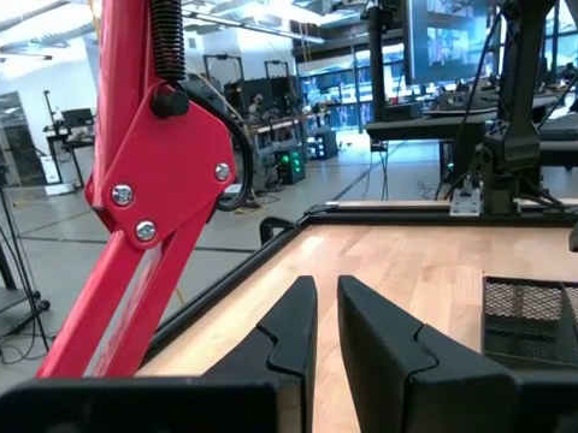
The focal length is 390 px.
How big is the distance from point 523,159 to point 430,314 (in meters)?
0.353

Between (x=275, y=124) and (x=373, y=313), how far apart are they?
506.9 centimetres

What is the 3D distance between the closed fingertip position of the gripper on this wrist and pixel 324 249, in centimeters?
58.7

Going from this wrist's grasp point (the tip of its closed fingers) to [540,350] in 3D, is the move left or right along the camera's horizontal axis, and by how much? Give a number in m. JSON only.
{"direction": "right", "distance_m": 0.227}

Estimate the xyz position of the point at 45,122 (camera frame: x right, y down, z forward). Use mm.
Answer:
(-3361, -1302, 5316)

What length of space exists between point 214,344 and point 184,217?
1.156 ft

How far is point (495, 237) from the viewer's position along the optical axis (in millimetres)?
638

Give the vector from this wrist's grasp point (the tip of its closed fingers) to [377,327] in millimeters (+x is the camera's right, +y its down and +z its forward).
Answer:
(7, 1, -37)

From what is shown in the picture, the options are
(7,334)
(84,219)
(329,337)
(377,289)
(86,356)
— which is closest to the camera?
(86,356)

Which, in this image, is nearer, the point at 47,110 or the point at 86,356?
the point at 86,356

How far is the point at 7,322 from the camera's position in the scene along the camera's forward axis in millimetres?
2471

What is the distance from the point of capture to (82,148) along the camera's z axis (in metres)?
5.555

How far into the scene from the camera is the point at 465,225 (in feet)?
2.316

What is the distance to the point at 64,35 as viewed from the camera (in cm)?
509.6

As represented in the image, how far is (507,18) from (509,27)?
13 mm

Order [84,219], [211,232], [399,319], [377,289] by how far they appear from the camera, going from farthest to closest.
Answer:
[84,219] → [211,232] → [377,289] → [399,319]

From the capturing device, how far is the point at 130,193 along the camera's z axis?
122 millimetres

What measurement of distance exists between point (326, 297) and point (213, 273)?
7.989 ft

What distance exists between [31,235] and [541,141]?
495.3 cm

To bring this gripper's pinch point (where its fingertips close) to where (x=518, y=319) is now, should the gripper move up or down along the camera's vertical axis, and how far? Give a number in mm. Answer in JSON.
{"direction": "down", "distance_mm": 88}

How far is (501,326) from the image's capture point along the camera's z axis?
16.01 inches

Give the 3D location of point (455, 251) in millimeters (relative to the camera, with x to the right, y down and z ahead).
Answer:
(259, 55, 607)

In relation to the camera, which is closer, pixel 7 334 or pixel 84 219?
pixel 7 334

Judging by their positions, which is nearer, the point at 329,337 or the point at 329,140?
the point at 329,337

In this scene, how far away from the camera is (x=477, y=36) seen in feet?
4.966

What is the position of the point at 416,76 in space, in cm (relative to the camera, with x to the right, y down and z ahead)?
(40.7, -44.9, 125.2)

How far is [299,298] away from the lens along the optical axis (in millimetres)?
88
